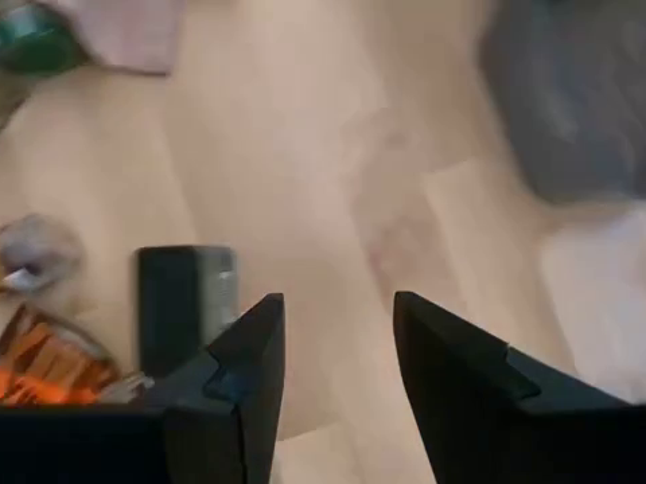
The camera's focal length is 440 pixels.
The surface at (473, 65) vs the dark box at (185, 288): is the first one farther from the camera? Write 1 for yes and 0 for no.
1
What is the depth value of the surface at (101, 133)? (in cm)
Roughly 27.1 centimetres.
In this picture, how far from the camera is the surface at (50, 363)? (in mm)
Depth: 237 millimetres.
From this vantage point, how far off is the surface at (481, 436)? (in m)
Around 0.067 metres.
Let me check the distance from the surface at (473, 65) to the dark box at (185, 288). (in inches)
Just about 8.7 inches.
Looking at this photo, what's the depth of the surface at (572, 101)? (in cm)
Roughly 27.7 centimetres from the viewpoint.
